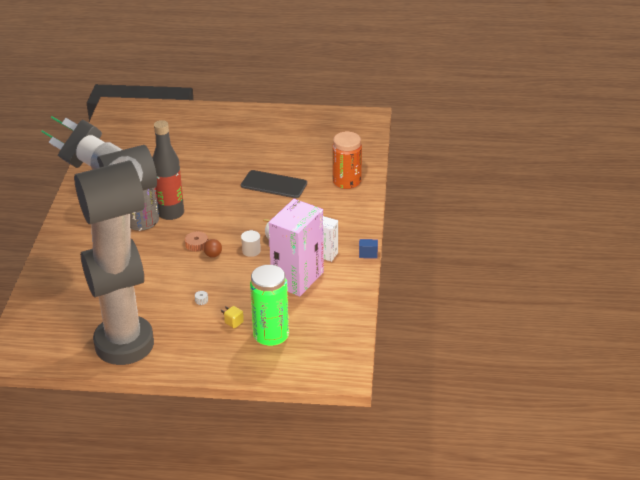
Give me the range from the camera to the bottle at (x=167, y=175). 2.46 m
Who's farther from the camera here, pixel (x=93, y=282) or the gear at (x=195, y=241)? the gear at (x=195, y=241)
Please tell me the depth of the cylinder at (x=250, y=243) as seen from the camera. 2.40 m
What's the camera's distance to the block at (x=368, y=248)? 2.40 m
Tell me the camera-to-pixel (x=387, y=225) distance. 3.70 m
